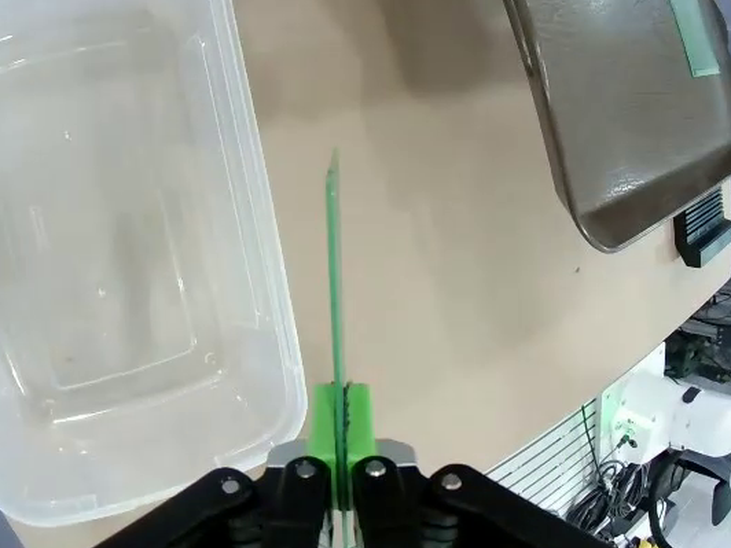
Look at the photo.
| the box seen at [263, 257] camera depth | 10.5 inches |
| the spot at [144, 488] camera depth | 9.7 inches |
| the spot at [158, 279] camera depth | 12.9 inches |
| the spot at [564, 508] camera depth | 33.8 inches |
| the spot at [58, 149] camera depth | 11.1 inches |
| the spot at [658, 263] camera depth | 25.5 inches |
